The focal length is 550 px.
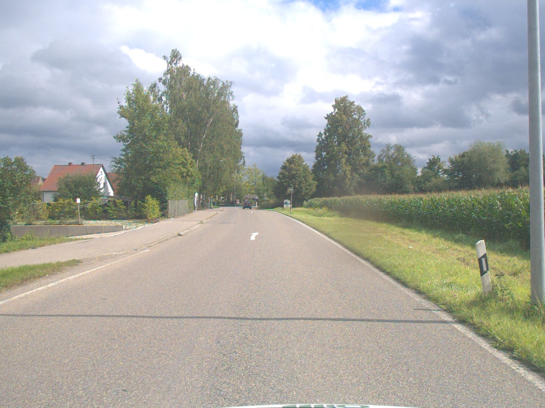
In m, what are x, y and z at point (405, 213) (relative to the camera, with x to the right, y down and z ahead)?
(8.66, 0.56, 35.31)

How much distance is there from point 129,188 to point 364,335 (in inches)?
1493

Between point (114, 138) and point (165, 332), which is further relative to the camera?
point (114, 138)

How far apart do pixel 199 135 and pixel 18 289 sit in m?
57.6

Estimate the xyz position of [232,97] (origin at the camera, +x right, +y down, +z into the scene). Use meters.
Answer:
(-4.79, -12.38, 66.82)

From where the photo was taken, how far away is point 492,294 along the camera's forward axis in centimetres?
767

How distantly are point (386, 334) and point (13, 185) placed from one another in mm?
18986

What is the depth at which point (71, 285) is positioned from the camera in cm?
1020

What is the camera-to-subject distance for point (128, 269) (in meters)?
12.8

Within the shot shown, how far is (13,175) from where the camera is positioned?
21.7 meters

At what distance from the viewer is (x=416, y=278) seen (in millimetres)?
10171

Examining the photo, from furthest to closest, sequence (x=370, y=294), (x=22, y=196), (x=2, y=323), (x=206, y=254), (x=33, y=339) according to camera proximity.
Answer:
(x=22, y=196) > (x=206, y=254) > (x=370, y=294) > (x=2, y=323) > (x=33, y=339)

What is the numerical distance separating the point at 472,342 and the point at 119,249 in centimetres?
1406

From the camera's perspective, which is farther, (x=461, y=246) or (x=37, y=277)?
(x=461, y=246)

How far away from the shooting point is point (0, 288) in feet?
32.2

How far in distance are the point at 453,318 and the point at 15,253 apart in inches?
580

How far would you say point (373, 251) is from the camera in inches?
619

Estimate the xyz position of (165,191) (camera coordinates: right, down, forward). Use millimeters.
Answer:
(-7524, -809, 38895)

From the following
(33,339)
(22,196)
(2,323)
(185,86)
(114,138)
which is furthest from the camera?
(185,86)

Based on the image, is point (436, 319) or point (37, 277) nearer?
point (436, 319)

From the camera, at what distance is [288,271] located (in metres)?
12.2

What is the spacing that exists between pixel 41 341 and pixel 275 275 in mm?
6075

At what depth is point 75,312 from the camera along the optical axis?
25.1 ft
